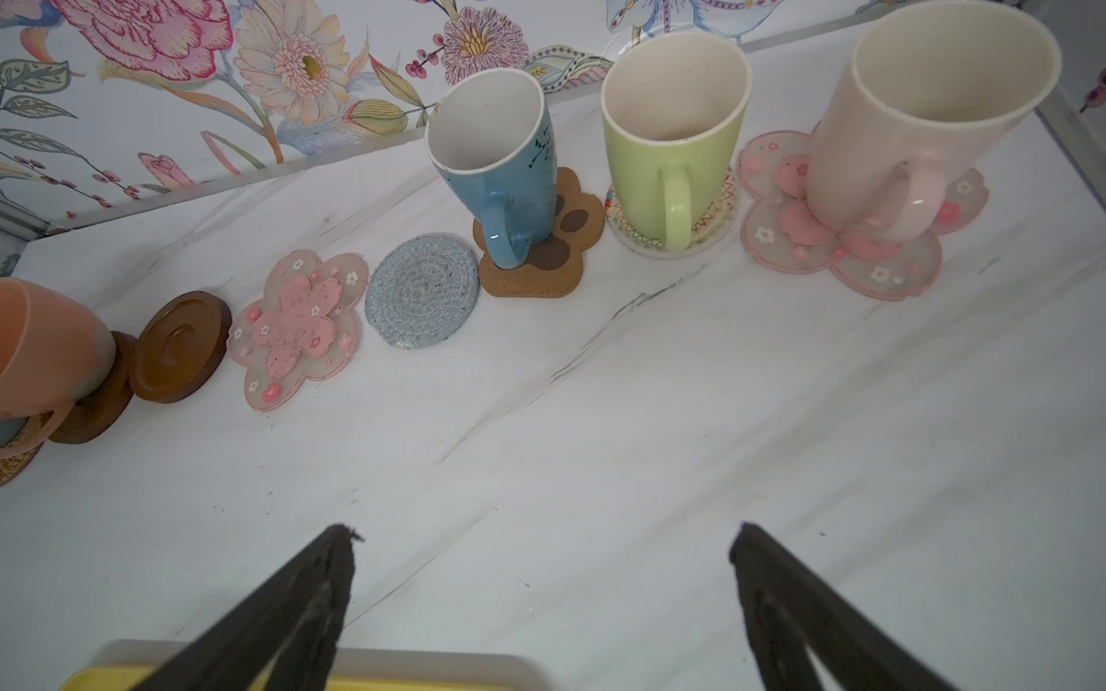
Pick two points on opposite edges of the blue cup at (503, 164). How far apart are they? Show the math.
True size ~ 7.1 cm
Opposite edges: (456, 194), (553, 135)
Size in the image = sqrt((553 - 456)**2 + (194 - 135)**2) = 114 px
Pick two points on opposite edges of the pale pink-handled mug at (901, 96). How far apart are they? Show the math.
True size ~ 7.9 cm
Opposite edges: (853, 53), (974, 162)
Size in the image = sqrt((974 - 853)**2 + (162 - 53)**2) = 163 px
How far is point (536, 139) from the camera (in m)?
0.235
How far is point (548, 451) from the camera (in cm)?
27.3
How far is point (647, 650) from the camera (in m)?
0.221
